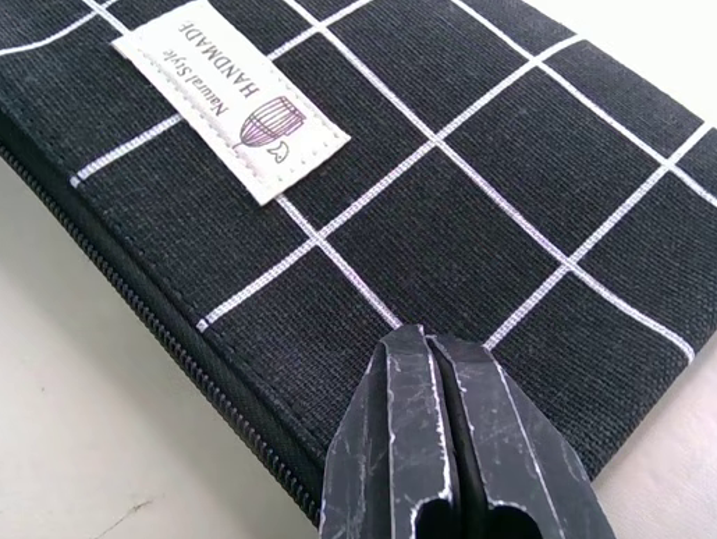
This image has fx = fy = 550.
[request] Does the camera see the surface at x=352, y=7 from a shorter distance than the surface at x=589, y=353?
[reply] No.
[request] Any idea how far the surface at x=485, y=293 is from the surface at x=632, y=155?
[reply] 4.9 cm.
[request] Along the viewing direction, how far away is the surface at x=60, y=123?
[reply] 11.5 cm.
[request] how far away is the surface at x=132, y=382 from the camera in this shot
[reply] 11.6 cm.
[request] distance the surface at x=132, y=382 and the surface at x=352, y=7
[reply] 9.9 cm.
[request] Estimate the distance between the camera and the surface at x=114, y=414.
[reply] 11.2 cm.
[request] Estimate depth: the surface at x=485, y=293.
[reply] 10.6 cm.
[request] From where this photo was taken, how far away is the surface at x=632, y=155?
[reply] 11.9 cm.
